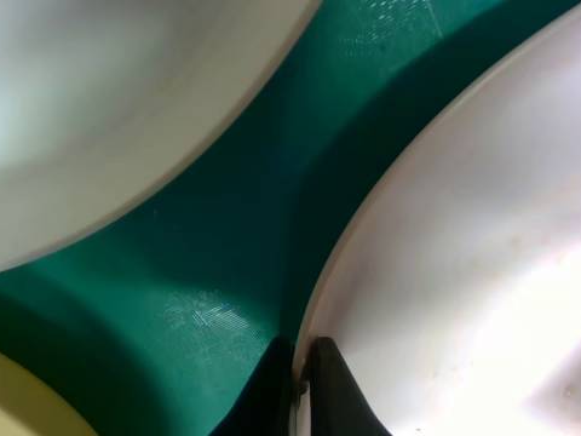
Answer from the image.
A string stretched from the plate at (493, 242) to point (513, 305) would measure 2 centimeters.
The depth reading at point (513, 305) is 10 centimeters.
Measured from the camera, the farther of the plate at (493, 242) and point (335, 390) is the plate at (493, 242).
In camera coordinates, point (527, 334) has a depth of 10 centimeters.
